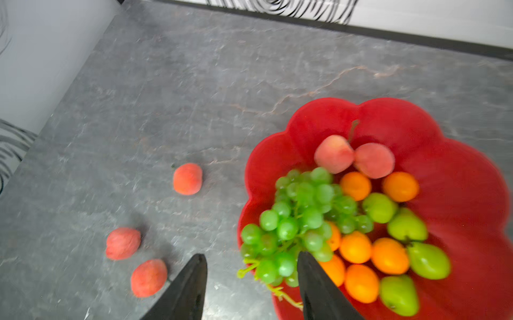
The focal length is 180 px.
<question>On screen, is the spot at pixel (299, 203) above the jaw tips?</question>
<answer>Yes</answer>
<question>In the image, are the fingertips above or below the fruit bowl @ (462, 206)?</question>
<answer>Below</answer>
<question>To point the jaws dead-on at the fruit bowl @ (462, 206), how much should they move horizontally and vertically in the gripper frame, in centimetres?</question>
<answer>21.1 centimeters to the right, then 3.1 centimeters down</answer>
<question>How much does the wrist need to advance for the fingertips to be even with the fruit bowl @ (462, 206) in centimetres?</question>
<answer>Roughly 7.5 centimeters</answer>
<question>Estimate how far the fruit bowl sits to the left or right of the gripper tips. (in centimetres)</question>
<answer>21.1 centimeters to the right</answer>
